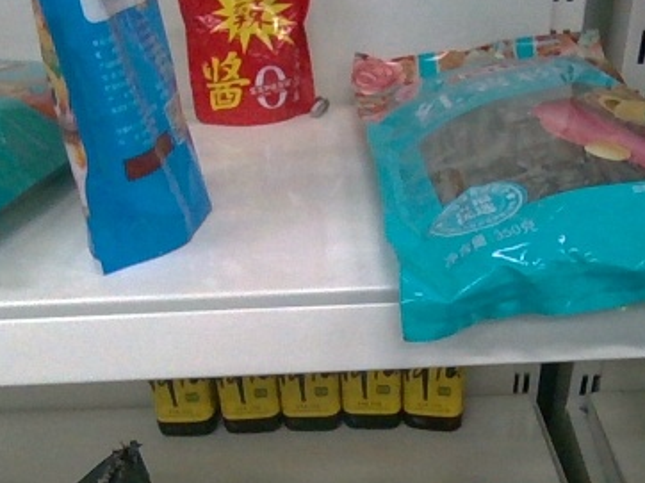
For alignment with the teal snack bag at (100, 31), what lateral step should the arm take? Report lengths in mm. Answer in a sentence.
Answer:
In the left-right direction, the teal snack bag at (100, 31) is displaced from the claw by 114 millimeters to the left.
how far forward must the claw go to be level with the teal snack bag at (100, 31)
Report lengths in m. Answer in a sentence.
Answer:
Along the gripper's pointing direction, the teal snack bag at (100, 31) lies ahead of the fingertips by 0.228 meters.
